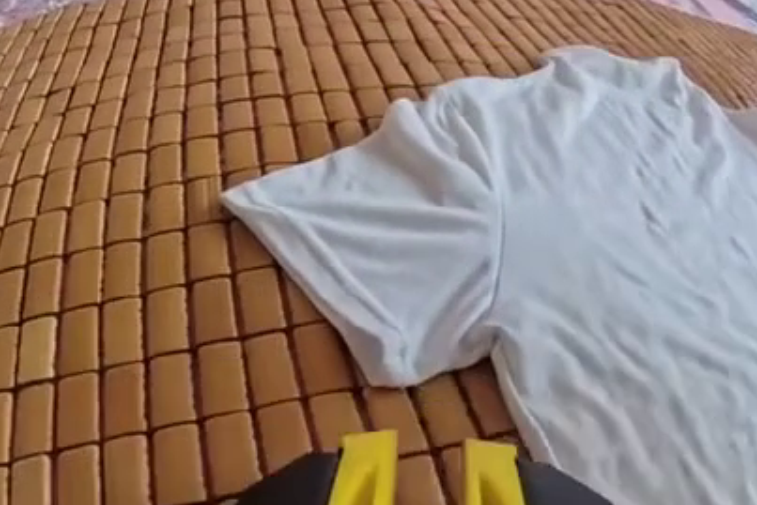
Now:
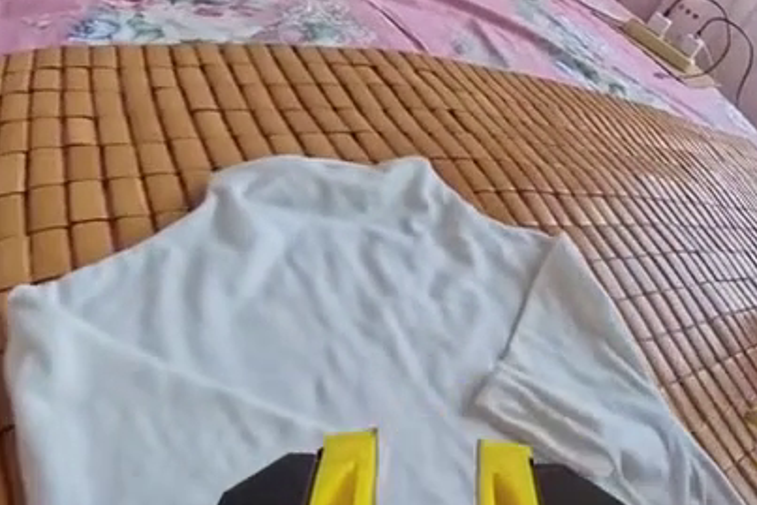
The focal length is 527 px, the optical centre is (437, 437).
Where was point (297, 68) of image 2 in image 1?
[566, 3]
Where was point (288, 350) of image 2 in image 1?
[622, 149]
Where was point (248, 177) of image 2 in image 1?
[573, 56]
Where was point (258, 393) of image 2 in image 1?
[610, 165]
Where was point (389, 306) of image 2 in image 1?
[674, 143]
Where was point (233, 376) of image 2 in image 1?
[594, 154]
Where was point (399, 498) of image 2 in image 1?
[700, 234]
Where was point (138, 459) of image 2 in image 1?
[549, 178]
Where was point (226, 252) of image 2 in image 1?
[571, 94]
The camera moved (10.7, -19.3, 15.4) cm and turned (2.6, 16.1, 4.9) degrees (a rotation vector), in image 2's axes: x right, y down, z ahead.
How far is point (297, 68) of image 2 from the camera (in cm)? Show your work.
Same point in image 1: (566, 3)
Lens distortion: too large to triangulate
Estimated depth: about 45.8 cm
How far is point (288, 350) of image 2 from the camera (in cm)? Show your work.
Same point in image 1: (622, 149)
Lens distortion: too large to triangulate
Estimated depth: about 29.6 cm
